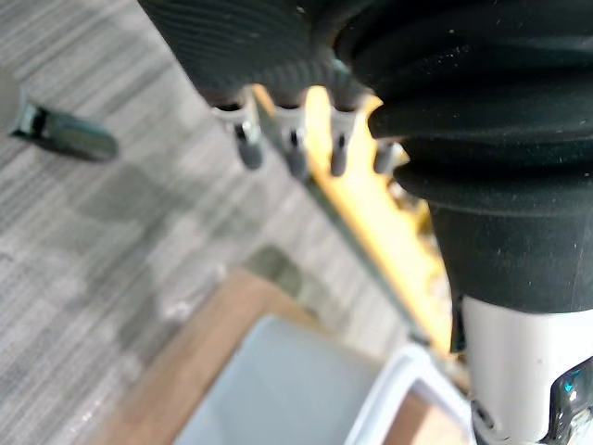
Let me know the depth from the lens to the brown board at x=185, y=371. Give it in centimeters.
Approximately 52.1 centimeters.
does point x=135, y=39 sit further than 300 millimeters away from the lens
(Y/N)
Y
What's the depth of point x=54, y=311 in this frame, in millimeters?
That's 459 millimeters.
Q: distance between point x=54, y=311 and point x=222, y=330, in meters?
That's roughly 0.276 meters.
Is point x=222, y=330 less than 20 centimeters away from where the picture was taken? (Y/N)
N
